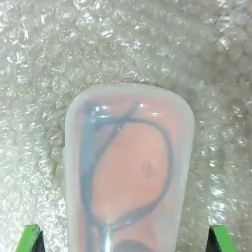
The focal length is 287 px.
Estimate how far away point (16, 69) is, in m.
0.131
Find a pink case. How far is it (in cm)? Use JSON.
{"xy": [126, 199], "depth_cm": 14.5}
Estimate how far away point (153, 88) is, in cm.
13.2
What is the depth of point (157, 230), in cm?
15.6
